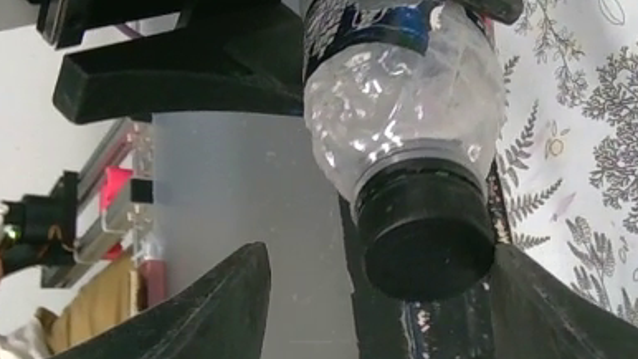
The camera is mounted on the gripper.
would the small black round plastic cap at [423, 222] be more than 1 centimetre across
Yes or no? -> yes
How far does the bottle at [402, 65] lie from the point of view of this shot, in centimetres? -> 15.7 centimetres
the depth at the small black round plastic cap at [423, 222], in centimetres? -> 13.5 centimetres
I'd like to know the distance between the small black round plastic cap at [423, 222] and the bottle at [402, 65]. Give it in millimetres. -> 42 millimetres
